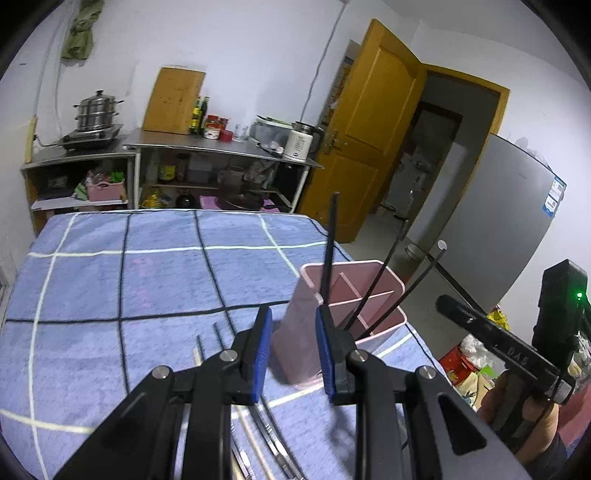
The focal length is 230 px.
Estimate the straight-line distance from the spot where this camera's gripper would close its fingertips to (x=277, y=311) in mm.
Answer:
242

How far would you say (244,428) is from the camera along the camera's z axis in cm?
20.0

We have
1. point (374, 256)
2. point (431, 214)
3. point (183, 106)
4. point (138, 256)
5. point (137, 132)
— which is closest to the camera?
point (138, 256)

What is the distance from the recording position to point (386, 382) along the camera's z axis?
6.1 centimetres

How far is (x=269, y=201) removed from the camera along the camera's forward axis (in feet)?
5.212

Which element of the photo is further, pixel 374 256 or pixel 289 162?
pixel 374 256

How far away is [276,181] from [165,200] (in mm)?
853

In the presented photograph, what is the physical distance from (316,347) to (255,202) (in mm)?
1277

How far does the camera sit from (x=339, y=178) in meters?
1.659

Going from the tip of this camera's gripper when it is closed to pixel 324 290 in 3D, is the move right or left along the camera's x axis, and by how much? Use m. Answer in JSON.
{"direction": "right", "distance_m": 0.030}

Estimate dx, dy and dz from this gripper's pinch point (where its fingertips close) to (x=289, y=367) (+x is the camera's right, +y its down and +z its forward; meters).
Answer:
(-0.003, 0.114, 0.141)

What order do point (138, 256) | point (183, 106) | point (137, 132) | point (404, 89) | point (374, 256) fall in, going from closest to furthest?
point (138, 256)
point (137, 132)
point (183, 106)
point (404, 89)
point (374, 256)

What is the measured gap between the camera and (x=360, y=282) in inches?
12.62

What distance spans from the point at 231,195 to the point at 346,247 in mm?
1255

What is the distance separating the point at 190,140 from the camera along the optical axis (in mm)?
1055

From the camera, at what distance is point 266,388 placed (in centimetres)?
25.1

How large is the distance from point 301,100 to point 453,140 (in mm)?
2089

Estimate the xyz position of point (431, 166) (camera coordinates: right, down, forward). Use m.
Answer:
(2.387, -1.497, 3.172)

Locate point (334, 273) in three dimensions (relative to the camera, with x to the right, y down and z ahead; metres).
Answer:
(0.054, 0.025, 0.289)

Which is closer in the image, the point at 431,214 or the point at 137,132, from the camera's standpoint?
the point at 137,132

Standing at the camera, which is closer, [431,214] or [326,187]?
[326,187]

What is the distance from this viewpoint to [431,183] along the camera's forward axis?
8.161ft

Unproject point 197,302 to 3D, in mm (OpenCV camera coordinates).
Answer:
(-146, 74, 321)

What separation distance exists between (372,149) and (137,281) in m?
1.812

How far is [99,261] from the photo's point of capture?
0.295m

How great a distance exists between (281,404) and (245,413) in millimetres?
47

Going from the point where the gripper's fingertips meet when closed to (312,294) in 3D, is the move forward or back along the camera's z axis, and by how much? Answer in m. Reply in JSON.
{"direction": "forward", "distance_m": 0.096}
